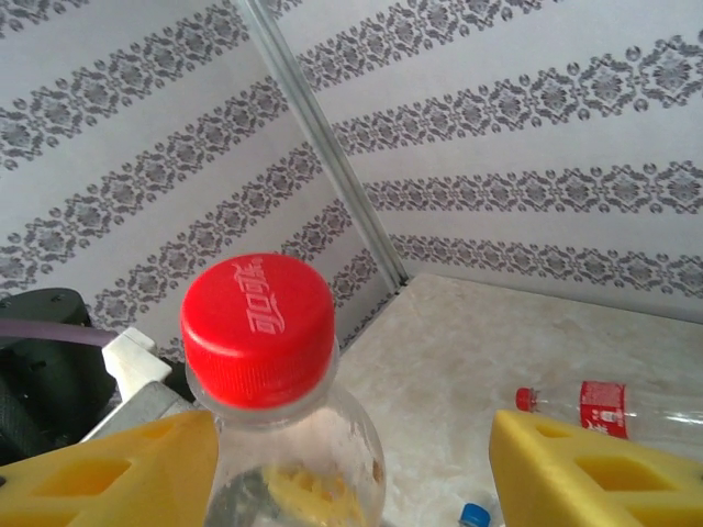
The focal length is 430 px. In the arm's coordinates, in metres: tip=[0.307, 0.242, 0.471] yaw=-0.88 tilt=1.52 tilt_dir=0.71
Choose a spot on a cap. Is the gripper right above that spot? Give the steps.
Cap: pixel (231, 334)
Where the gripper would land: (354, 431)
Error right in the picture ≈ -0.008 m
Error up in the picture ≈ -0.001 m
Picture right, in the arm's axes = (cos(yaw), sin(yaw)) = (cos(-0.88), sin(-0.88)) = (0.637, -0.771)
Picture up, in the arm's axes = (-sin(yaw), cos(yaw)) = (0.771, 0.637)
Move = error right × picture right + error up × picture up = -0.008 × (0.637, -0.771) + (-0.001) × (0.771, 0.637) = (-0.006, 0.006) m
Target = tip + move = (0.307, 0.242) + (-0.006, 0.006) = (0.301, 0.248) m
Length of the move = √((-0.006)² + 0.006²) = 0.008 m
Lined up (within 0.02 m)? 0.008 < 0.02, so yes
